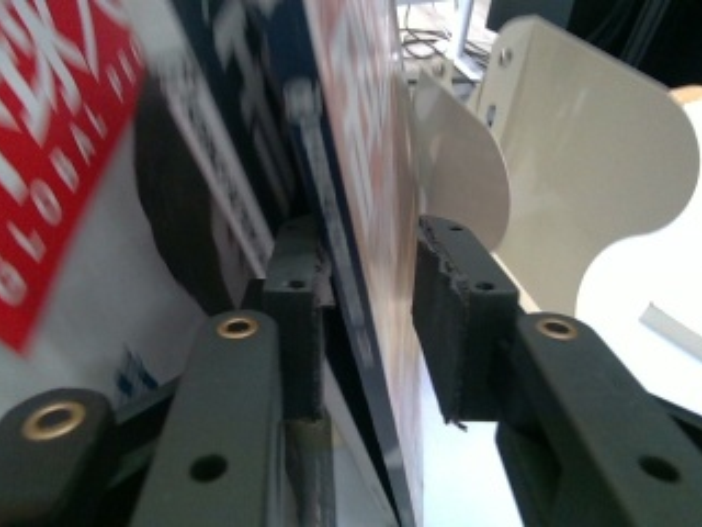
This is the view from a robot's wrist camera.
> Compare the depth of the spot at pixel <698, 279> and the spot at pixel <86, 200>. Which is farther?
the spot at pixel <698, 279>
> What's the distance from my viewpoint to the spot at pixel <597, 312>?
14 in
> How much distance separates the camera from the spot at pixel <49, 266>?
3 in
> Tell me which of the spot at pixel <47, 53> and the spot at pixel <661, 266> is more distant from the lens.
the spot at pixel <661, 266>
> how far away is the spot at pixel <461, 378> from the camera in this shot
3 in
